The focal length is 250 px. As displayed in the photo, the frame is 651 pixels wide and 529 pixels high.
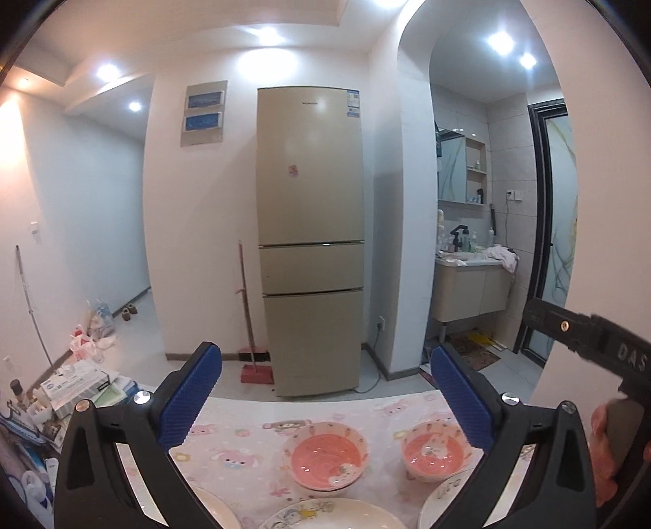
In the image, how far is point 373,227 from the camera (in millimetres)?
1737

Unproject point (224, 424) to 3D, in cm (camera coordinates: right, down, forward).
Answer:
(-19.6, 30.1, 39.9)

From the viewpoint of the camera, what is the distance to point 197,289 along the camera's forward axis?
63.05 inches

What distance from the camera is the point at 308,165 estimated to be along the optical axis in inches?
43.20

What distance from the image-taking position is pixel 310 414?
44.7cm

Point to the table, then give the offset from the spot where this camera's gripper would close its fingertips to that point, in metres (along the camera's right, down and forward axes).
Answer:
[228,440], offset (-0.177, 0.276, 0.230)

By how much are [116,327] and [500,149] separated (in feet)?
14.24

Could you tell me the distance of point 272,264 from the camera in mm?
1177

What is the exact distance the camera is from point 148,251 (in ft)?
4.88

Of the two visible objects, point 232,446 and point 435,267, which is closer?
point 232,446

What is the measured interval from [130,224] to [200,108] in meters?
2.28

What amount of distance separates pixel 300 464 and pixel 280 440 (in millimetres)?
104

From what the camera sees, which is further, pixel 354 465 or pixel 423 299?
pixel 423 299

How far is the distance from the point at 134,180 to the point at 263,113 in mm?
2908

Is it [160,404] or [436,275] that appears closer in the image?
[160,404]

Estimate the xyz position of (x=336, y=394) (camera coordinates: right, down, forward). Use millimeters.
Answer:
(76, 771, 1437)

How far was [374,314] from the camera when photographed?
5.902 ft

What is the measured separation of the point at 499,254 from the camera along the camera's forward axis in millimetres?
1547

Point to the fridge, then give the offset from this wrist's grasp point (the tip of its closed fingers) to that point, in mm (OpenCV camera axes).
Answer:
[311, 240], offset (-58, -181, 1050)
